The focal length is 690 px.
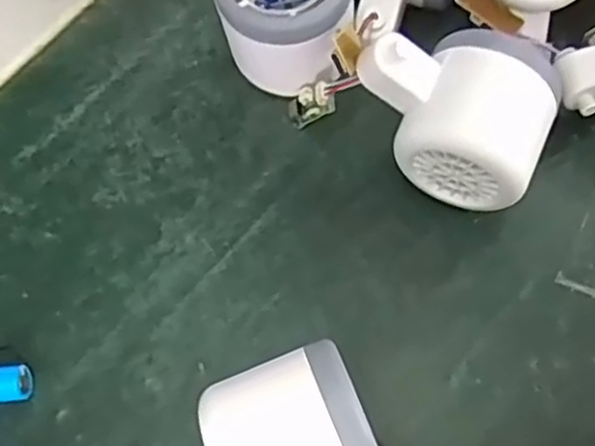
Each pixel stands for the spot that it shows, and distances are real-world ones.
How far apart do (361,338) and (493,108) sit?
0.359 feet

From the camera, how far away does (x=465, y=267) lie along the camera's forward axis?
305 millimetres

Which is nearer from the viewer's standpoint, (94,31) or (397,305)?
(397,305)

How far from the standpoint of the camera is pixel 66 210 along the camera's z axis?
1.096 feet

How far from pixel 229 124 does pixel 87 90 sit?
7.0cm

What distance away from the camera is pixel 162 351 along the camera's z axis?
0.992ft

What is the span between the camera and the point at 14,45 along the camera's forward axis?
37.2cm

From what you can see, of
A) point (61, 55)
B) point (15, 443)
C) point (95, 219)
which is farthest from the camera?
point (61, 55)

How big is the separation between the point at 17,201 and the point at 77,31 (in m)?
0.091

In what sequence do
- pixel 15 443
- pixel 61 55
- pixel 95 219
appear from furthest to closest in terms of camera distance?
1. pixel 61 55
2. pixel 95 219
3. pixel 15 443

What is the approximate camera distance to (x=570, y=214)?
30.7 cm

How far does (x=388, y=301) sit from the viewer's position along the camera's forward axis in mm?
301

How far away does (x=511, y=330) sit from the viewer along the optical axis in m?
0.291

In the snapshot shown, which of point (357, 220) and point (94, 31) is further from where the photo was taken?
point (94, 31)

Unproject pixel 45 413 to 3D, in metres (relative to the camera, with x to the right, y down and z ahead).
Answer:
(-0.104, 0.081, 0.298)

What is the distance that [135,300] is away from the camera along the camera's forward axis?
1.029ft

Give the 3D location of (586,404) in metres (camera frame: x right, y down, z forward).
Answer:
(0.123, 0.077, 0.273)

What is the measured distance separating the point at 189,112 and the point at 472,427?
197 millimetres

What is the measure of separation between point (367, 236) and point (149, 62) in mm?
139

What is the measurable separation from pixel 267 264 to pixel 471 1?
0.148m

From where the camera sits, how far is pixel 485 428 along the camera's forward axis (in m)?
0.274

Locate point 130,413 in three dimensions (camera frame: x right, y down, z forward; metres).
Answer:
(-0.069, 0.081, 0.294)
